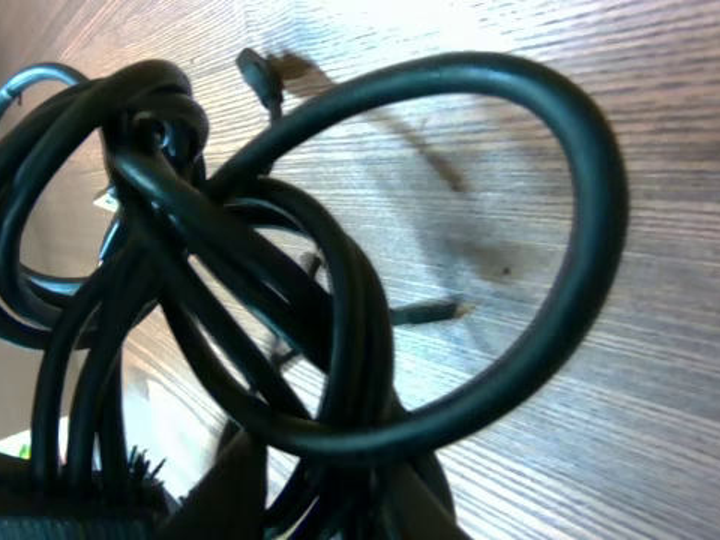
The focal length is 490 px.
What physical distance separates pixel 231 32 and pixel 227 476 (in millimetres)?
245

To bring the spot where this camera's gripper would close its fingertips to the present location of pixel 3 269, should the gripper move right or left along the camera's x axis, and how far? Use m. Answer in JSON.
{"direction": "left", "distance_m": 0.071}

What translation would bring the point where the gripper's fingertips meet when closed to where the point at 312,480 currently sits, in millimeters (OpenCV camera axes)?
(0, 4, -6)

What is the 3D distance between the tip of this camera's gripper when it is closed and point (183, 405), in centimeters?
41.7

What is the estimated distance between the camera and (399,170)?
0.668 ft

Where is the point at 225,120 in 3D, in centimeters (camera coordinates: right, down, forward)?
(-7.9, -8.7, 27.8)

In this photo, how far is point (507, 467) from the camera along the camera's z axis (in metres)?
0.210

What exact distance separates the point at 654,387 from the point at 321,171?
15.8 centimetres

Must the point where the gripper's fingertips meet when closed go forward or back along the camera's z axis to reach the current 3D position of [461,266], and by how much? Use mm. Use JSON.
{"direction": "forward", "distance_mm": 102}

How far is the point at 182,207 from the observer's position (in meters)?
0.089

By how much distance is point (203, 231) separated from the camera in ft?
0.290

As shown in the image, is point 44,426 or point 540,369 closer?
point 540,369

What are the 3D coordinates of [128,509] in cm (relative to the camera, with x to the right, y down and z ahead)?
(-4.7, 4.9, 9.4)

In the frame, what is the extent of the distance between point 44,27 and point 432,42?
45.1cm

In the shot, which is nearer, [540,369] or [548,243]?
[540,369]

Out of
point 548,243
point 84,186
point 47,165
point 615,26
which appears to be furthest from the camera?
point 84,186

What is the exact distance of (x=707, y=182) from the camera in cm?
13.6

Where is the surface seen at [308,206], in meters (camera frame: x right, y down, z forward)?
(-0.011, -0.013, 0.099)

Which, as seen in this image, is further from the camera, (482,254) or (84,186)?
(84,186)

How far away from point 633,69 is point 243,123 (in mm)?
190

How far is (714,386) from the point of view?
0.490 feet

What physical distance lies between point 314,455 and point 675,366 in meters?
0.126

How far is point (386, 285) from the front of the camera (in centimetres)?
22.7

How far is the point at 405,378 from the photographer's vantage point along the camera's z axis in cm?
23.6

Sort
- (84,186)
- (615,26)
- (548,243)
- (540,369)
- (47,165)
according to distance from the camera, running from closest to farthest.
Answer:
(540,369) → (47,165) → (615,26) → (548,243) → (84,186)

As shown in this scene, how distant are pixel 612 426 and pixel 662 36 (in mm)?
121

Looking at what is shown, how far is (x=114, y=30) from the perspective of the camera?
1.120ft
